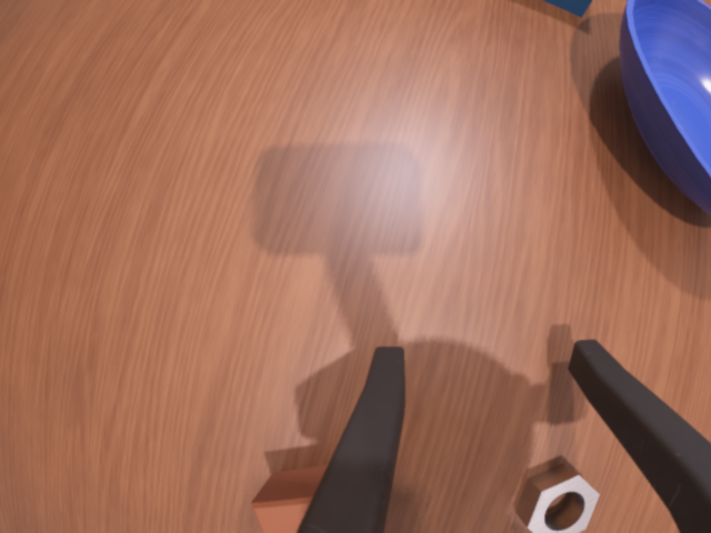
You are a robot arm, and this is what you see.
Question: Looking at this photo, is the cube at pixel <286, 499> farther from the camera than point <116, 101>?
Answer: no

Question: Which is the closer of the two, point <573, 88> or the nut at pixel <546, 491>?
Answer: nut at pixel <546, 491>

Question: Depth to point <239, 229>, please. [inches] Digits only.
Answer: 5.1

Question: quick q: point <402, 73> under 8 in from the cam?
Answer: yes

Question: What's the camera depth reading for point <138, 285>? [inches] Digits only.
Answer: 5.1

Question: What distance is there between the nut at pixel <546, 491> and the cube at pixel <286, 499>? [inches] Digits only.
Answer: 3.3

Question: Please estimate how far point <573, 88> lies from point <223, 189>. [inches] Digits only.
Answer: 6.1

